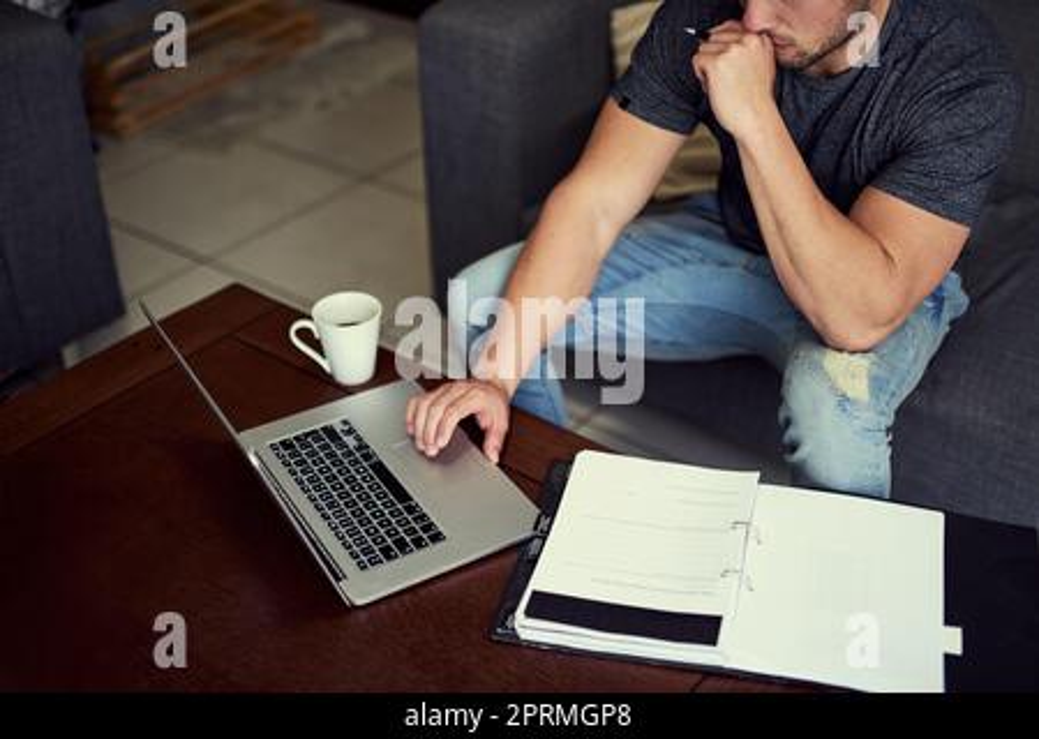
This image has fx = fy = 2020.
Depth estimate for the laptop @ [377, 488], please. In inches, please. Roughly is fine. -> 82in
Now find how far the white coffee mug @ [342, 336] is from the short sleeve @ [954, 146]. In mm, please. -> 700mm
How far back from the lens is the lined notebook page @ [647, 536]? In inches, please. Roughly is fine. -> 78in
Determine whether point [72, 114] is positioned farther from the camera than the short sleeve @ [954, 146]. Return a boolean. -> true
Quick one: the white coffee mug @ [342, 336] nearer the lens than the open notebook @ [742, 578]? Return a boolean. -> false
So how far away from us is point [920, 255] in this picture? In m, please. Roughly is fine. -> 2.22m
